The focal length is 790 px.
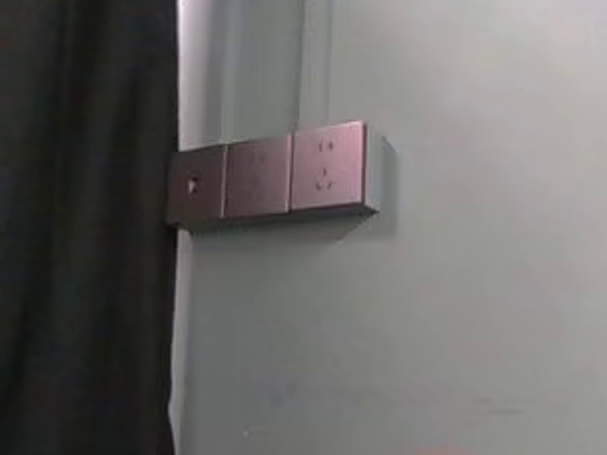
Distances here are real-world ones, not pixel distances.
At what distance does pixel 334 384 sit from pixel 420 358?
101mm

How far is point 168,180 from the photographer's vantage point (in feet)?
3.055

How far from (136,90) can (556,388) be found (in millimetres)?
572

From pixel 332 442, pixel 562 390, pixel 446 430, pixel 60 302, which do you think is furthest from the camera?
pixel 60 302

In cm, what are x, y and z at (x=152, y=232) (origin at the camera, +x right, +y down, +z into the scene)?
(-16.8, 0.7, 91.0)

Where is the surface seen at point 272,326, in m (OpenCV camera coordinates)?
(-0.033, 0.108, 0.862)

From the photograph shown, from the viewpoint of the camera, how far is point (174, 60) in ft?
3.120

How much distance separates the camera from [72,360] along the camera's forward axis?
851 millimetres

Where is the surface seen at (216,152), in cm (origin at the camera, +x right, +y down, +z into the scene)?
(-9.5, -8.3, 89.7)

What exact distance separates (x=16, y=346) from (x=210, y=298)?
8.25 inches

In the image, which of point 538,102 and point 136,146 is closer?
point 538,102

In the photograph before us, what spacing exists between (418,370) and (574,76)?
316 millimetres

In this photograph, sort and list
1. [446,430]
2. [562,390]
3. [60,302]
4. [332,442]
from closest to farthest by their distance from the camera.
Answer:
[562,390] → [446,430] → [332,442] → [60,302]

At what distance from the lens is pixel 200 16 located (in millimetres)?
958

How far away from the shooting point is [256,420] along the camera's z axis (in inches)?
33.57

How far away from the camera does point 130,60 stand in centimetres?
93.1

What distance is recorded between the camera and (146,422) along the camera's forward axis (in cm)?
86.5

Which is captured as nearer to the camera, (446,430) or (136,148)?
(446,430)

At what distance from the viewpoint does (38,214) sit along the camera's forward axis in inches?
33.54

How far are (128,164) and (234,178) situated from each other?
13.0 cm

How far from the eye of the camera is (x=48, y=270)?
0.862 m

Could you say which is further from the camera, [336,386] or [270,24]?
[270,24]

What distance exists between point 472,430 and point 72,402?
421mm
